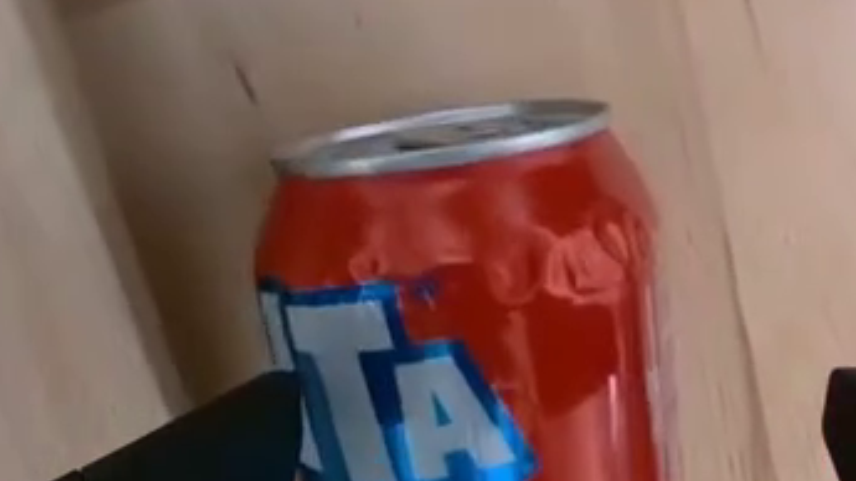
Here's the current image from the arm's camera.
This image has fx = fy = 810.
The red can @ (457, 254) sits 26 millimeters from the gripper's fingertips.
